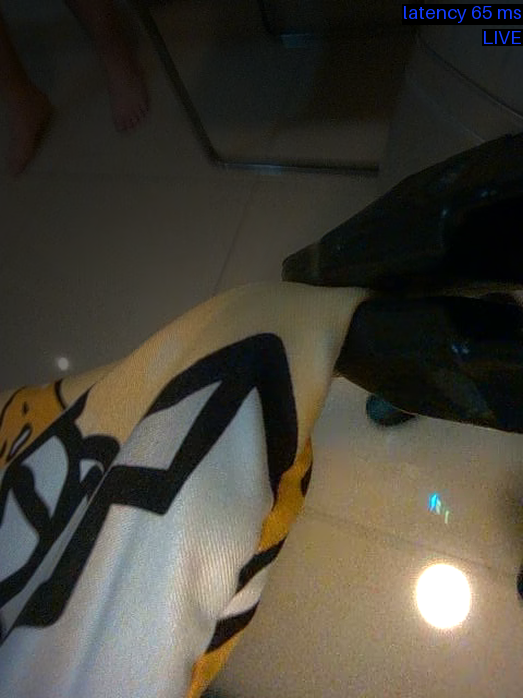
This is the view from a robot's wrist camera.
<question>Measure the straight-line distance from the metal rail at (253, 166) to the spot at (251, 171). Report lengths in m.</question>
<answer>0.012</answer>
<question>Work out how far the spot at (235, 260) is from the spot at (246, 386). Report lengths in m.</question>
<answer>0.767</answer>
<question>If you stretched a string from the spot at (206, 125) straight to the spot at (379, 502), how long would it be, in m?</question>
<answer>0.813</answer>
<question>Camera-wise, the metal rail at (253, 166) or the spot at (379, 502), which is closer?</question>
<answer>spot at (379, 502)</answer>
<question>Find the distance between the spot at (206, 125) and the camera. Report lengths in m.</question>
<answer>0.943</answer>
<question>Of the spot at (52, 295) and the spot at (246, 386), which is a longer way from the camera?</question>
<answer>spot at (52, 295)</answer>
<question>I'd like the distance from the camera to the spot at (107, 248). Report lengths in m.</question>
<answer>0.889</answer>
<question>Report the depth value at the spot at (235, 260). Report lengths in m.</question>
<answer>0.809</answer>
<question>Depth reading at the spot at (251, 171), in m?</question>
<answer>0.870</answer>
